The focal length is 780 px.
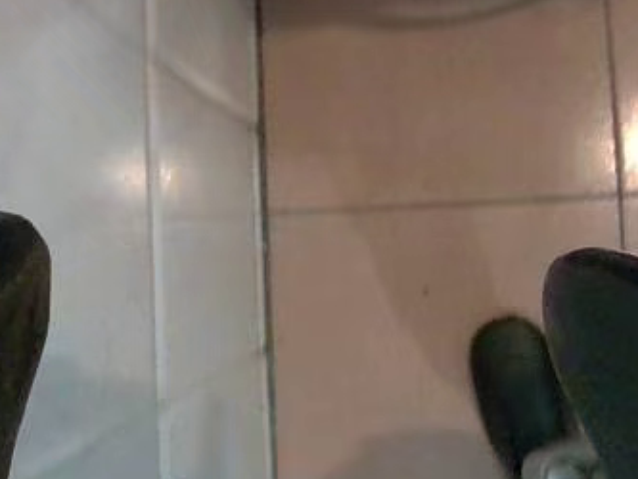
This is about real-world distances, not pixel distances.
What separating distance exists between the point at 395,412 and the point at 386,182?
19.3 cm

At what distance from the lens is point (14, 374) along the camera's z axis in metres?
0.088

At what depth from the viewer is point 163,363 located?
1.378 ft

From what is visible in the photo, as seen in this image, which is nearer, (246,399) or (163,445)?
(163,445)

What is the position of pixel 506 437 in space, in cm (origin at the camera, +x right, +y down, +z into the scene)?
(15.1, 16.0, 64.9)

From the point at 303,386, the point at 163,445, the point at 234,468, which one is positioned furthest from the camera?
the point at 303,386

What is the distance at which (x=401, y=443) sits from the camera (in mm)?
663

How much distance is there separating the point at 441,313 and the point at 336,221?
11.6 cm

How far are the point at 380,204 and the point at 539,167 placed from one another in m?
0.131

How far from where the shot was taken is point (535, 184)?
0.645 metres

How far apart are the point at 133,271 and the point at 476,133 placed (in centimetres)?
36.7

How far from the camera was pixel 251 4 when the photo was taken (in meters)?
0.676

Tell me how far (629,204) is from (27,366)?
60.6cm

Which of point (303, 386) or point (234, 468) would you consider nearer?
point (234, 468)

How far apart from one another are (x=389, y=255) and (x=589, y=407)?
1.849 ft

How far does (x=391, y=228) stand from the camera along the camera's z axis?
660 mm

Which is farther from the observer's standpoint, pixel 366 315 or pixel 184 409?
pixel 366 315

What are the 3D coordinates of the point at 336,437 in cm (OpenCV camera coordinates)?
(1.4, 16.8, 66.9)

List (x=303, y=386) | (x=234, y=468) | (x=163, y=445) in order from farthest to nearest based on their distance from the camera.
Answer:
(x=303, y=386) > (x=234, y=468) > (x=163, y=445)

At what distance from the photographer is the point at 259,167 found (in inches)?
26.85

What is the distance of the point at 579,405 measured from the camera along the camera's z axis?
0.101 meters

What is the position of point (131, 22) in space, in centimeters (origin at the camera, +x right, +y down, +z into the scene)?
(-9.4, -11.0, 38.2)

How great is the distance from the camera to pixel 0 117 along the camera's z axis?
254mm
